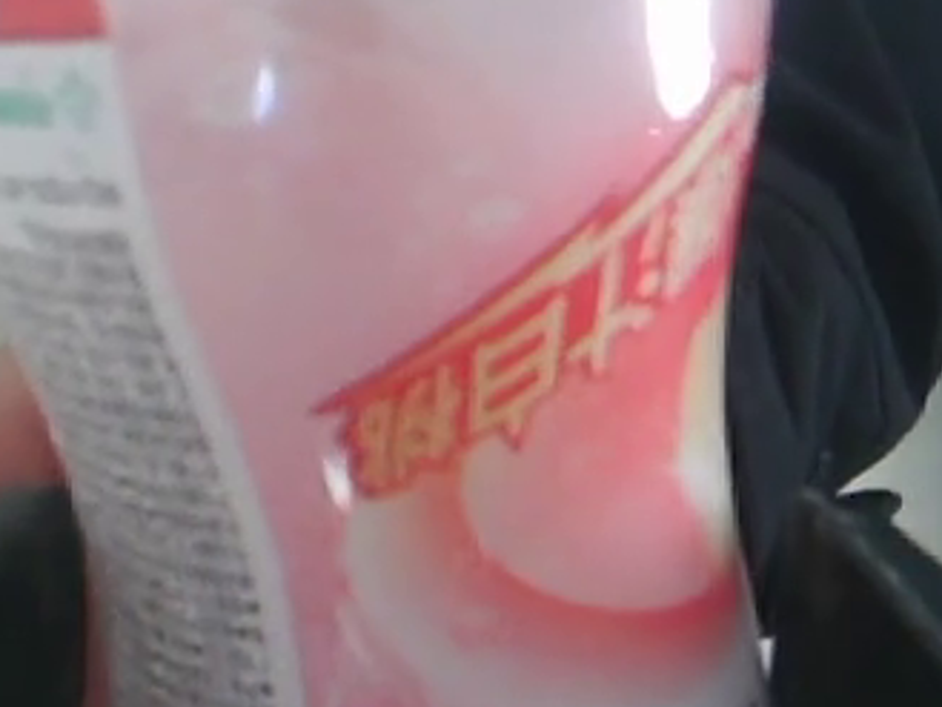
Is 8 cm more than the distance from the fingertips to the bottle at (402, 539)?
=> yes
